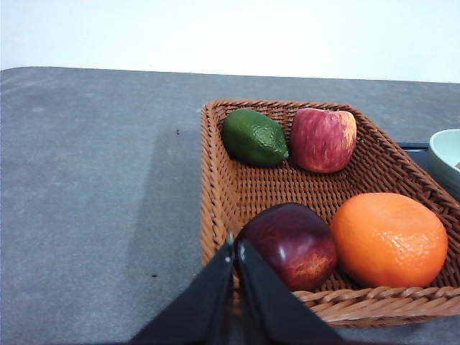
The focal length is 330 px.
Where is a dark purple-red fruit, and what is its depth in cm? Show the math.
Position in the image: (288, 246)
Opposite edges: (263, 211), (328, 277)
Apparent size = √((328 - 263)² + (277 - 211)²) = 93 px
Real size ≈ 5.9 cm
Depth = focal length · real size / apparent size = 330 · 5.9 / 93 = 20.9 cm
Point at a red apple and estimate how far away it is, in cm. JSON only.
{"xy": [322, 140], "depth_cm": 33.5}
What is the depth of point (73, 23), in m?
0.627
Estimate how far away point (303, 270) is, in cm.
19.8
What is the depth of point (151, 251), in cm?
27.7
